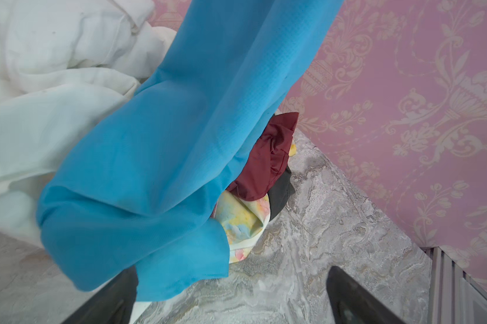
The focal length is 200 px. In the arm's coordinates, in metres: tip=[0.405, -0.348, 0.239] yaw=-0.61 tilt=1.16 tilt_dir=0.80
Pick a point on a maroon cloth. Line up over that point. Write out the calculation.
Maroon cloth: at (266, 165)
Spot straight below the gripper: (172, 311)
Gap right in the picture ~ 0.130 m
Gap up in the picture ~ 0.210 m
Picture right, in the arm's axes = (cos(yaw), sin(yaw)) = (cos(-0.61), sin(-0.61)) = (0.820, -0.573)
Picture up, in the arm's axes = (-sin(yaw), cos(yaw)) = (0.573, 0.820)
Move = gap right * picture right + gap up * picture up = 0.130 * (0.820, -0.573) + 0.210 * (0.573, 0.820) = (0.227, 0.098) m
Goal = tip + move = (0.405, -0.348) + (0.227, 0.098) = (0.632, -0.250) m
Length of the move = sqrt(0.227**2 + 0.098**2) = 0.247 m
Lined up already (within 0.02 m)? 0.247 >= 0.02, so no
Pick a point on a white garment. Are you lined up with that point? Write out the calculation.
White garment: at (19, 45)
Spot straight below the gripper: (172, 311)
Gap right in the picture ~ -0.185 m
Gap up in the picture ~ 0.168 m
Picture right, in the arm's axes = (cos(yaw), sin(yaw)) = (cos(-0.61), sin(-0.61)) = (0.820, -0.573)
Picture up, in the arm's axes = (-sin(yaw), cos(yaw)) = (0.573, 0.820)
Move = gap right * picture right + gap up * picture up = -0.185 * (0.820, -0.573) + 0.168 * (0.573, 0.820) = (-0.055, 0.244) m
Goal = tip + move = (0.405, -0.348) + (-0.055, 0.244) = (0.350, -0.104) m
Length of the move = sqrt((-0.055)**2 + 0.244**2) = 0.250 m
Lined up (within 0.02 m)? 0.250 >= 0.02, so no
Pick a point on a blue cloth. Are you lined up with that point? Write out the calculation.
Blue cloth: at (129, 196)
Spot straight below the gripper: (172, 311)
Gap right in the picture ~ -0.063 m
Gap up in the picture ~ 0.061 m
Picture right, in the arm's axes = (cos(yaw), sin(yaw)) = (cos(-0.61), sin(-0.61)) = (0.820, -0.573)
Picture up, in the arm's axes = (-sin(yaw), cos(yaw)) = (0.573, 0.820)
Move = gap right * picture right + gap up * picture up = -0.063 * (0.820, -0.573) + 0.061 * (0.573, 0.820) = (-0.017, 0.086) m
Goal = tip + move = (0.405, -0.348) + (-0.017, 0.086) = (0.388, -0.262) m
Length of the move = sqrt((-0.017)**2 + 0.086**2) = 0.088 m
Lined up (within 0.02 m)? 0.088 >= 0.02, so no
